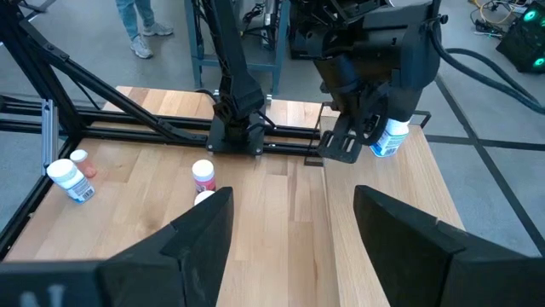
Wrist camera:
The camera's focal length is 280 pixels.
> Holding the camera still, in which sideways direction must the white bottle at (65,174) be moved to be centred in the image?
Right
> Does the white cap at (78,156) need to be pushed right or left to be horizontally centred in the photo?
Right
